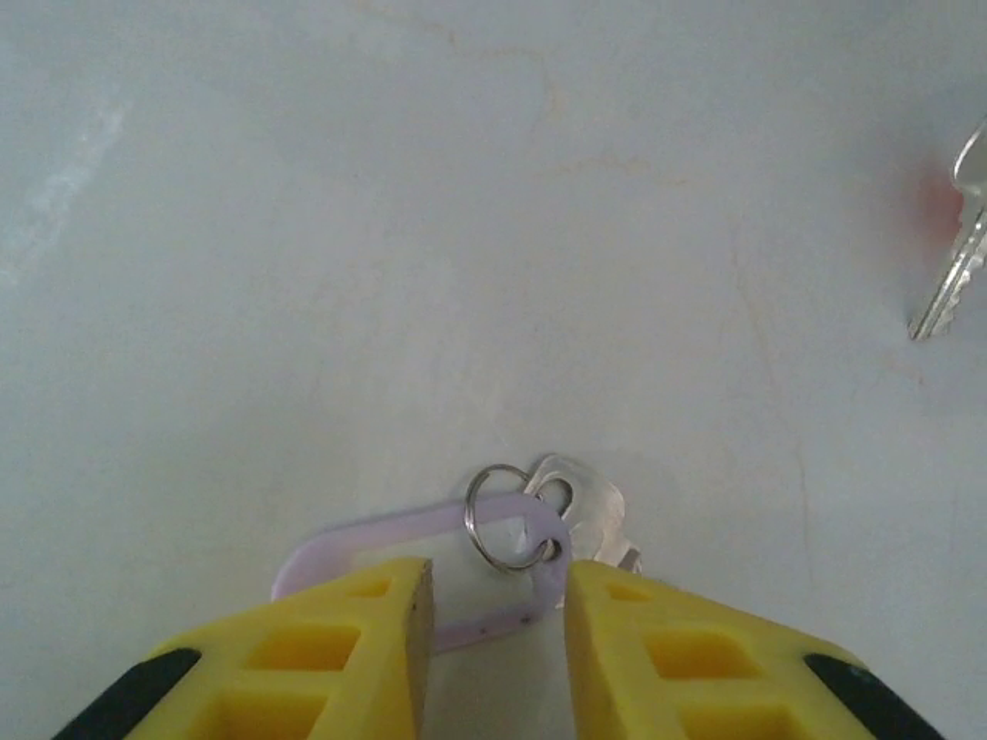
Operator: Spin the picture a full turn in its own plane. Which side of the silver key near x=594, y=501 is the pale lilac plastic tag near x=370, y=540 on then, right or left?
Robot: left
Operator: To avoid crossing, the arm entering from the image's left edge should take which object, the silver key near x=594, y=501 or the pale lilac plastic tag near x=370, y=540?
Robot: the pale lilac plastic tag
